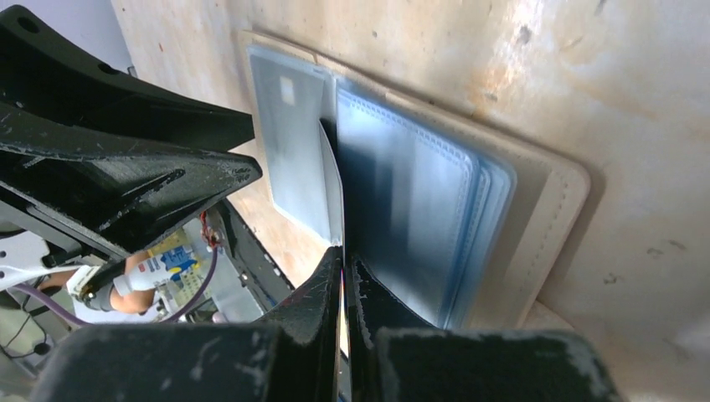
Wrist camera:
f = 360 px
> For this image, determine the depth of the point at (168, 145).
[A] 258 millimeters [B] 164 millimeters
[B]
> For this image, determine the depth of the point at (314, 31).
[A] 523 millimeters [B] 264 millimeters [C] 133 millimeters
[C]
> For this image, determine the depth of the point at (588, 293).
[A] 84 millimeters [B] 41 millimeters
[A]
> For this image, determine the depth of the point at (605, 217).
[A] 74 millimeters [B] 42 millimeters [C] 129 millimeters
[A]
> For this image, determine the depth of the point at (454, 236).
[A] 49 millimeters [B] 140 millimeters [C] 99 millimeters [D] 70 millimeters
[C]
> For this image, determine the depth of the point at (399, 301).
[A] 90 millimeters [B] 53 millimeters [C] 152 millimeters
[A]
